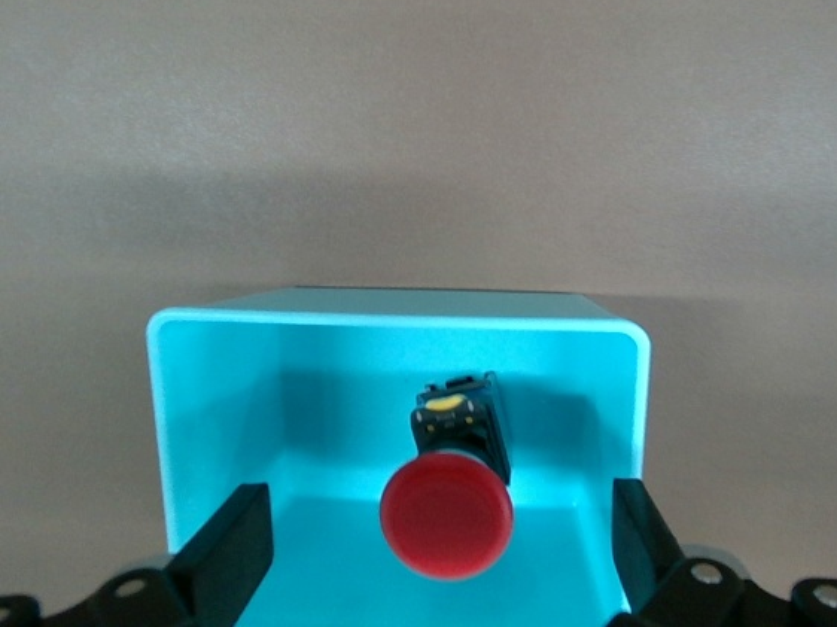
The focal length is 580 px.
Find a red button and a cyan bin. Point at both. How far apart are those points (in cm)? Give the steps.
Red button: pixel (447, 514), depth ≈ 16.3 cm
Cyan bin: pixel (404, 312), depth ≈ 18.0 cm
Difference in the image plane ≈ 5.8 cm
Depth difference = 18.0 - 16.3 = 1.7 cm
Total distance = √(difference in the image plane² + depth difference²) = √(5.8² + 1.7²) = 6.0 cm
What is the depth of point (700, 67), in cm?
21.4
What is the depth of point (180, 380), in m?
0.18
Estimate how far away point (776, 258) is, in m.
0.23
